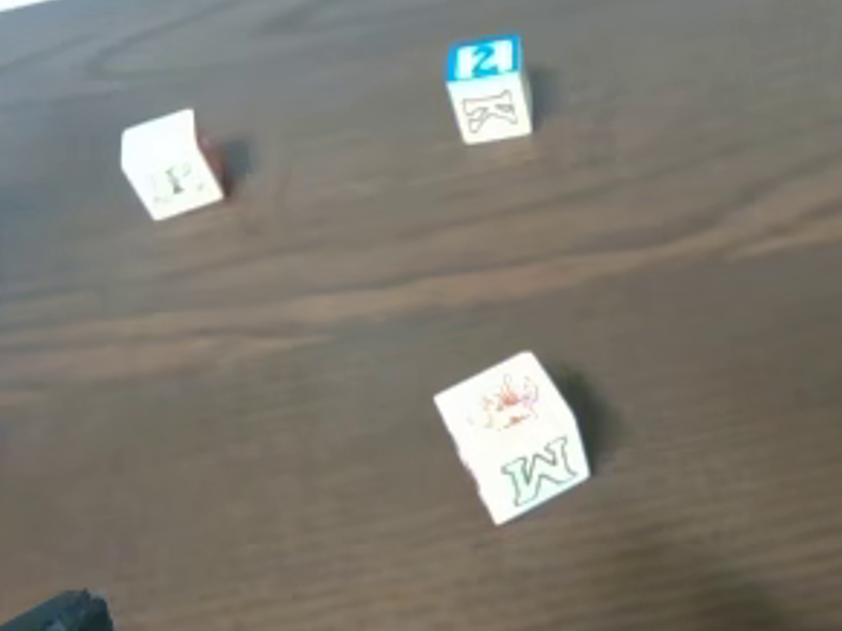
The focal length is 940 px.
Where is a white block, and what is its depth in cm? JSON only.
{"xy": [169, 166], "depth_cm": 37.6}
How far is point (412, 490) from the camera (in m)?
0.276
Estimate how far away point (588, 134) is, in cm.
38.1
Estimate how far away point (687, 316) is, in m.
0.305
